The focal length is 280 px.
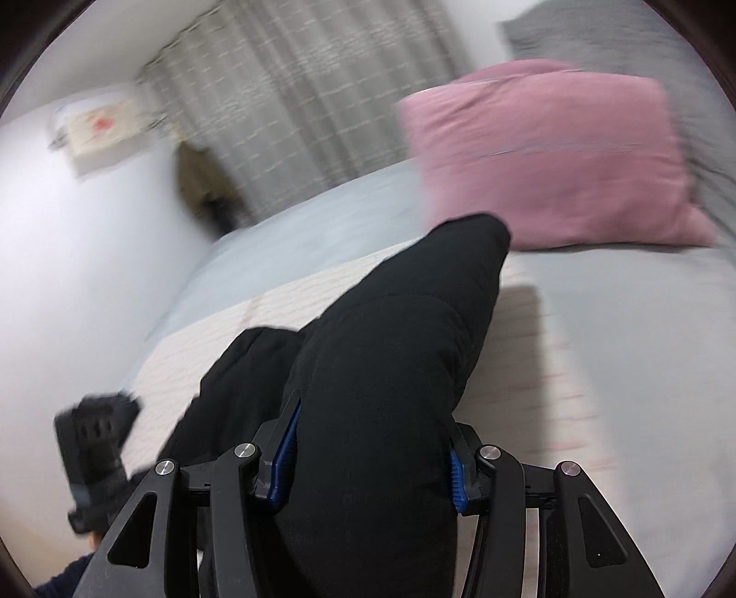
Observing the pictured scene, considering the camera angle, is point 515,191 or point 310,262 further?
point 310,262

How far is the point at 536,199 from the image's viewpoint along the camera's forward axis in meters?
0.450

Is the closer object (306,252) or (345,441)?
(345,441)

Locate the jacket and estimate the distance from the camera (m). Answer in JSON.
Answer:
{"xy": [391, 359], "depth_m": 0.097}

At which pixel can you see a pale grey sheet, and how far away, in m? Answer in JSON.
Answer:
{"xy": [322, 216], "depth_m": 1.118}

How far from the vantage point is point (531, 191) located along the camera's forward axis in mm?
450

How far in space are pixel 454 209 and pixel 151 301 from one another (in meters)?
2.099

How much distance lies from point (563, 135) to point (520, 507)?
0.632m

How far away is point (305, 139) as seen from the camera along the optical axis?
6.786ft

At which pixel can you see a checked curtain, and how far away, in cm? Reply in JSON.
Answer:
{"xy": [299, 92], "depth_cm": 177.1}

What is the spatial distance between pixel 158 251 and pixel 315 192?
4.906 ft

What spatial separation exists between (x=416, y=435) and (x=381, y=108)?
259.1 centimetres

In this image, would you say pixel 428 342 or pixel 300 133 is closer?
pixel 428 342

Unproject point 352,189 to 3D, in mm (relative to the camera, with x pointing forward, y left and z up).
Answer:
(1263, 84, 629)

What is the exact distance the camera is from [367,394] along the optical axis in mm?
86

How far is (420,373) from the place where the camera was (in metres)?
0.094

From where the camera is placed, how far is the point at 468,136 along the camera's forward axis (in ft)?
1.616

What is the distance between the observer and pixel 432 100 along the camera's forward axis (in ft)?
1.730

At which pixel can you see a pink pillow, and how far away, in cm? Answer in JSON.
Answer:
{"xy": [552, 152], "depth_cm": 39.9}

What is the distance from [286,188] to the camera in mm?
2379

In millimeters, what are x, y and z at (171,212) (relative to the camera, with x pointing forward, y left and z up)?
(1925, 1745, 953)
